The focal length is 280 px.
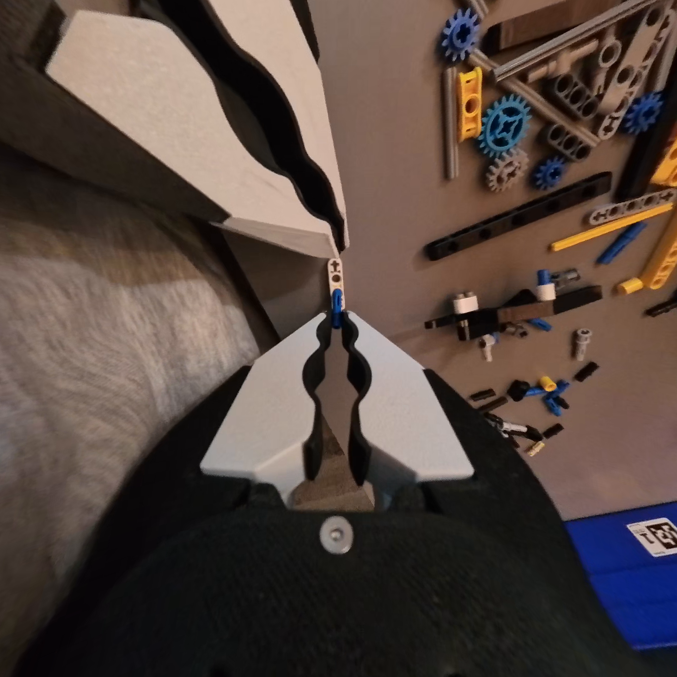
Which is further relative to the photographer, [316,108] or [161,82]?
[316,108]

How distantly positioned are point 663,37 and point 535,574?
190mm

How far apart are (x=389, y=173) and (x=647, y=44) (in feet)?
0.334

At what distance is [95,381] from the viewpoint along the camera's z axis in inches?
2.77

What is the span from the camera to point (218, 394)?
3.31 inches

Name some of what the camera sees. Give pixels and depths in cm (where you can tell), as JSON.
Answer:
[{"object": "small blue pin", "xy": [336, 311]}, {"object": "short white beam", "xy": [336, 276], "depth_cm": 15.7}]

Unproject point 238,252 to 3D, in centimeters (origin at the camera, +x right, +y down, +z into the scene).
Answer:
(-5.3, -4.6, 15.1)

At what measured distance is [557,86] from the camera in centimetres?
11.3

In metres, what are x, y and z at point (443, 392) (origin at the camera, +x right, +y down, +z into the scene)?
(0.031, 0.016, 0.085)

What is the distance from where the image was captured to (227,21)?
6.8cm

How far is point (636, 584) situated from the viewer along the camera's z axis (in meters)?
0.270

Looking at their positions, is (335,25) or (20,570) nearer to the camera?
(20,570)

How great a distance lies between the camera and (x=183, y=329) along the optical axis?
0.101 m

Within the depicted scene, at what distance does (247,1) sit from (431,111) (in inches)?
3.26

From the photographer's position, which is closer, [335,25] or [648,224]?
[335,25]

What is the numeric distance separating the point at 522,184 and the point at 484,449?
135 mm

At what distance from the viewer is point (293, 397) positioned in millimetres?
83

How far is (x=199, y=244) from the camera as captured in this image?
13.0cm
